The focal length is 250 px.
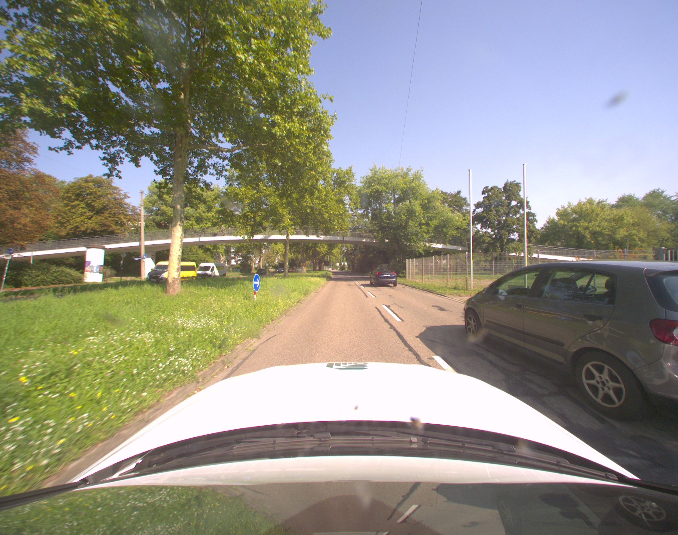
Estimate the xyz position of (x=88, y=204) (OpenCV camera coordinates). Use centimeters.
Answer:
(-3763, -893, 3741)

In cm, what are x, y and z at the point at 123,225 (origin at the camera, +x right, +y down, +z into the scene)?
(-3387, -618, 3909)

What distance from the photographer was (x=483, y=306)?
460 centimetres

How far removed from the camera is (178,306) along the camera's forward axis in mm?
6466

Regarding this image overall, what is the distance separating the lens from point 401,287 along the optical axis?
19219 mm

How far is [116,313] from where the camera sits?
576cm

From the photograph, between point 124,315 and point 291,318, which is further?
point 291,318

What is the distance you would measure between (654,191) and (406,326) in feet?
318

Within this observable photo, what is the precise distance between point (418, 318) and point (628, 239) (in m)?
48.4

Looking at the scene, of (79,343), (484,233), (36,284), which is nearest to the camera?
(79,343)

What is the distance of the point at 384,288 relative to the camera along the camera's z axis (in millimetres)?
18730

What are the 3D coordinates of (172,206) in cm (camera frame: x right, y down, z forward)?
(-662, -227, 979)

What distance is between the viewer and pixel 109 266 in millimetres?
38301

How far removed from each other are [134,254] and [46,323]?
4275 centimetres

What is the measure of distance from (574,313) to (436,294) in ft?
37.6

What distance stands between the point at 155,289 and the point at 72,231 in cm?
3983

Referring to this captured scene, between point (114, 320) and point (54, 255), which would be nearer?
point (114, 320)

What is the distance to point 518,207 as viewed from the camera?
30790 millimetres

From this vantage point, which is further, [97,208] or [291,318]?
[97,208]

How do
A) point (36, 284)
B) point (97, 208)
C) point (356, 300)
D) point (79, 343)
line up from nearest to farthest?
point (79, 343)
point (356, 300)
point (36, 284)
point (97, 208)

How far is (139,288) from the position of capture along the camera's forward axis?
11904mm

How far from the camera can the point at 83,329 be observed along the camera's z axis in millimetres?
4066

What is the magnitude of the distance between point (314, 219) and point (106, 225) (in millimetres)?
32771
